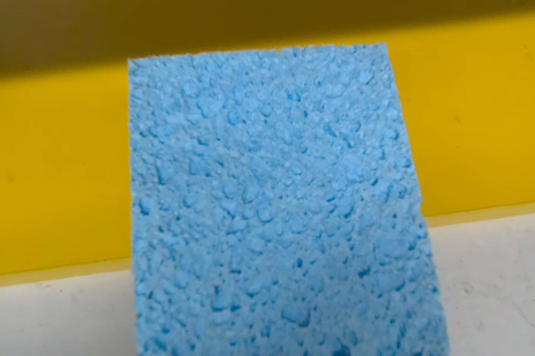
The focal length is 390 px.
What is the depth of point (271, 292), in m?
0.094
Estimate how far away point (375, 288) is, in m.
0.095
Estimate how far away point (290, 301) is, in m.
0.093
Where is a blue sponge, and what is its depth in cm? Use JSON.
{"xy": [290, 325], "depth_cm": 9.2}
